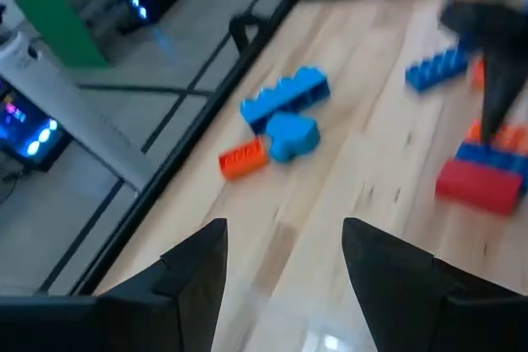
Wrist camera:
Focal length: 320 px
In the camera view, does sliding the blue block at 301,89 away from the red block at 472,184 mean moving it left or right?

Left.

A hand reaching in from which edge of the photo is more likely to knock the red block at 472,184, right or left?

Right.

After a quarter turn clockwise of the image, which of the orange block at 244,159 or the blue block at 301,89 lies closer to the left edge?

The orange block.

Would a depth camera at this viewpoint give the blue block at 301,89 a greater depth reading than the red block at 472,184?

Yes.

